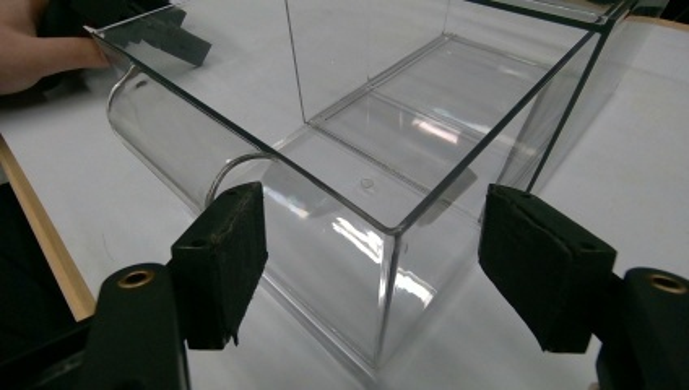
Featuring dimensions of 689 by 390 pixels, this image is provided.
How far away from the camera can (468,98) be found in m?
0.272

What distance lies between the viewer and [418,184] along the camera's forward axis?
8.46 inches

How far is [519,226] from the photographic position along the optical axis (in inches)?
3.16

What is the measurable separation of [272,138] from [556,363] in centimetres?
20.5

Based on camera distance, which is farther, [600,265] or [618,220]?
[618,220]

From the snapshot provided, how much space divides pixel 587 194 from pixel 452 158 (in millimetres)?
80

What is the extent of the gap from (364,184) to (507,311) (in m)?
0.103

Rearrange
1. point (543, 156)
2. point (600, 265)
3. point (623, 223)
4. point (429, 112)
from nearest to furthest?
point (600, 265)
point (543, 156)
point (623, 223)
point (429, 112)

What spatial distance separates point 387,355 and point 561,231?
3.95 inches

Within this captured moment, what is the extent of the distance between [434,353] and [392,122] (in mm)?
159

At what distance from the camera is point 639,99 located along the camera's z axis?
0.265 metres

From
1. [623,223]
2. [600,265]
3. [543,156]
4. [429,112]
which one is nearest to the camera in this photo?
[600,265]

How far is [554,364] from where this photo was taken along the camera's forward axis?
0.478 ft

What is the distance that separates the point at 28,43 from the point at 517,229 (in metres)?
0.349

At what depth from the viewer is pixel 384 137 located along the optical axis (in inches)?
9.64

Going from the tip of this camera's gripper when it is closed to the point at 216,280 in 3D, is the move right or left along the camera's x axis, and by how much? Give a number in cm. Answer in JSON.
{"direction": "left", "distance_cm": 3.3}

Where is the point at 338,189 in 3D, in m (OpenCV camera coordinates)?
(-0.003, -0.003, 0.215)

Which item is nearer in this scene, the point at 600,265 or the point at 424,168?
the point at 600,265

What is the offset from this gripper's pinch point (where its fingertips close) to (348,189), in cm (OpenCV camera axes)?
(-0.6, -1.0, 10.2)

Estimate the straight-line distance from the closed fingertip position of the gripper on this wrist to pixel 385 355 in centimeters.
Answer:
7.0

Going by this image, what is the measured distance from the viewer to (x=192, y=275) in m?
0.067

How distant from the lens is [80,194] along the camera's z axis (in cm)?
22.1

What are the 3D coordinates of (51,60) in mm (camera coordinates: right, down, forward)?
(-223, -102, 267)

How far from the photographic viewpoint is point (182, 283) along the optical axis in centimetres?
6.8

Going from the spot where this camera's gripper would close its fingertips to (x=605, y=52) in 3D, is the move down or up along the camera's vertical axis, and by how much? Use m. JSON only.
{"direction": "up", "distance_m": 0.055}

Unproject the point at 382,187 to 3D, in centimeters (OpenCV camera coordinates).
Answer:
(2.3, -0.4, 21.4)

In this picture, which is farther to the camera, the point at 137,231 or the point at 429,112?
the point at 429,112
